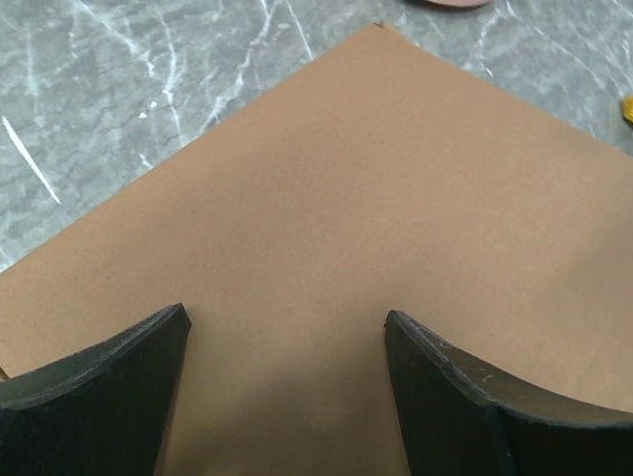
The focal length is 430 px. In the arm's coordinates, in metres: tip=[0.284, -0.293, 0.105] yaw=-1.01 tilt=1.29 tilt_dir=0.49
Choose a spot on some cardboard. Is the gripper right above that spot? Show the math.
Cardboard: at (384, 182)
Spot straight below the gripper: (275, 329)
Error right in the image ≈ 0.049 m
Error up in the image ≈ 0.074 m
Image right, in the arm's axes = (cos(yaw), sin(yaw)) = (cos(-1.01), sin(-1.01)) = (0.532, -0.847)
Image up, in the arm's axes = (-sin(yaw), cos(yaw)) = (0.847, 0.532)
Move = error right × image right + error up × image up = 0.049 × (0.532, -0.847) + 0.074 × (0.847, 0.532) = (0.089, -0.002) m
Target = tip + move = (0.284, -0.293) + (0.089, -0.002) = (0.373, -0.295) m
Length of the move = √(0.089² + (-0.002)²) = 0.089 m
Lined up (within 0.02 m)? 0.089 ≥ 0.02, so no
